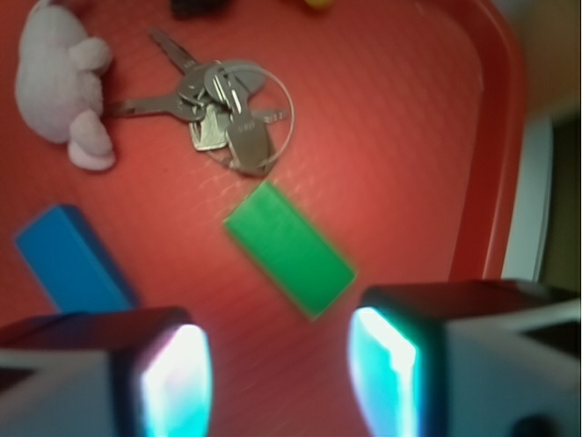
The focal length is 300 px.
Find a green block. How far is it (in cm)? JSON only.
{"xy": [289, 248], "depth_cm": 14.0}
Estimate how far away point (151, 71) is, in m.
0.149
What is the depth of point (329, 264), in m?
0.140
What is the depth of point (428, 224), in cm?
15.6
